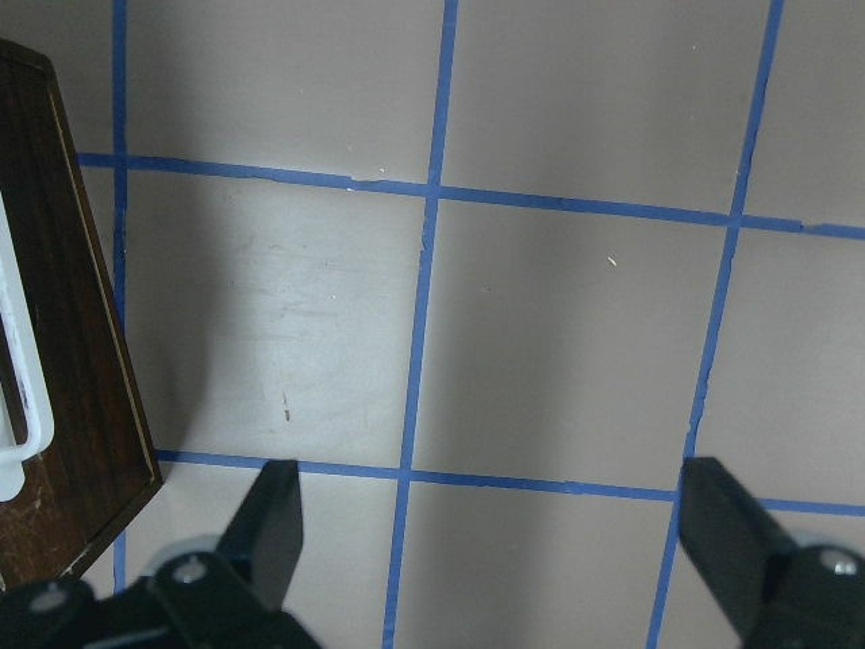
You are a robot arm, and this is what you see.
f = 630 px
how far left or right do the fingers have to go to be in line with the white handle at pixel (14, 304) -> It comes to 23.8 cm to the left.
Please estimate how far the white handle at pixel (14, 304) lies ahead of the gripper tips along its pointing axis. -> Approximately 16.8 cm.
